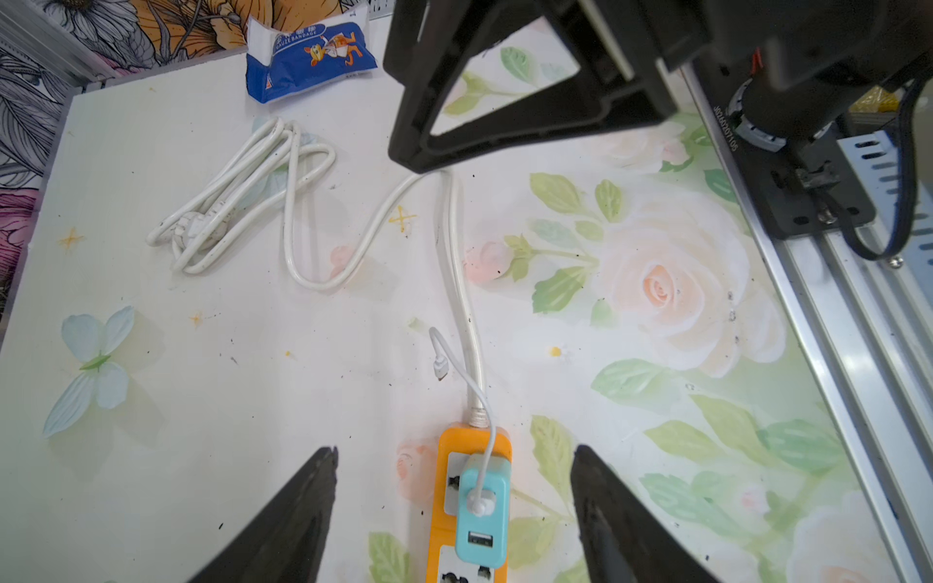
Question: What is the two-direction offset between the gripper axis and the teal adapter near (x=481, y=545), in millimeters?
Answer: right: 12 mm, down: 97 mm

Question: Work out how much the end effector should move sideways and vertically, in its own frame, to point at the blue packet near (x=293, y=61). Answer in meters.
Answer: left: 0.176 m, up: 0.127 m

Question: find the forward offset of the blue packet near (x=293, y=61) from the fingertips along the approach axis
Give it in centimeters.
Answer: 35.2 cm

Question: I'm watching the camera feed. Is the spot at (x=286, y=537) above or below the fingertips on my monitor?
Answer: below

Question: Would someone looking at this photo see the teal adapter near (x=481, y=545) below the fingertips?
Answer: yes

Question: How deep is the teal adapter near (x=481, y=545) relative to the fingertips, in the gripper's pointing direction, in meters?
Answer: 0.029 m

